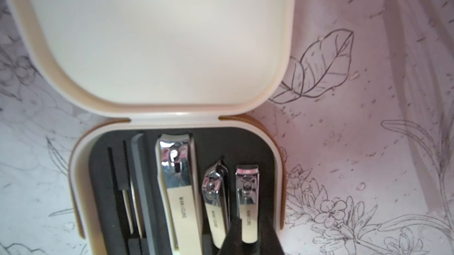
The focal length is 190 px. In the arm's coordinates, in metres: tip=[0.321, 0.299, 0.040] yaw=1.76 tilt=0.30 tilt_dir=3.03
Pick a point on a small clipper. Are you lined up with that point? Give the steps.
Small clipper: at (246, 173)
Going straight down, the gripper lands at: (250, 213)
Error right in the picture ≈ -0.002 m
Error up in the picture ≈ 0.023 m
Picture right, in the arm's axes = (cos(yaw), sin(yaw)) = (cos(1.76), sin(1.76)) = (-0.188, 0.982)
Picture up, in the arm's axes = (-sin(yaw), cos(yaw)) = (-0.982, -0.188)
Move = error right × picture right + error up × picture up = -0.002 × (-0.188, 0.982) + 0.023 × (-0.982, -0.188) = (-0.022, -0.006) m
Target = tip + move = (0.321, 0.299) + (-0.022, -0.006) = (0.299, 0.293) m
Distance to move = √((-0.022)² + (-0.006)²) = 0.023 m
Lined up (within 0.02 m)? 0.023 ≥ 0.02, so no
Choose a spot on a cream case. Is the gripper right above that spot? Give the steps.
Cream case: at (158, 43)
Going straight down, the gripper lands at: (250, 213)
Error right in the picture ≈ -0.040 m
Error up in the picture ≈ 0.083 m
Picture right, in the arm's axes = (cos(yaw), sin(yaw)) = (cos(1.76), sin(1.76)) = (-0.188, 0.982)
Picture up, in the arm's axes = (-sin(yaw), cos(yaw)) = (-0.982, -0.188)
Move = error right × picture right + error up × picture up = -0.040 × (-0.188, 0.982) + 0.083 × (-0.982, -0.188) = (-0.074, -0.055) m
Target = tip + move = (0.321, 0.299) + (-0.074, -0.055) = (0.247, 0.244) m
Distance to move = √((-0.074)² + (-0.055)²) = 0.092 m
Lined up (within 0.02 m)? 0.092 ≥ 0.02, so no
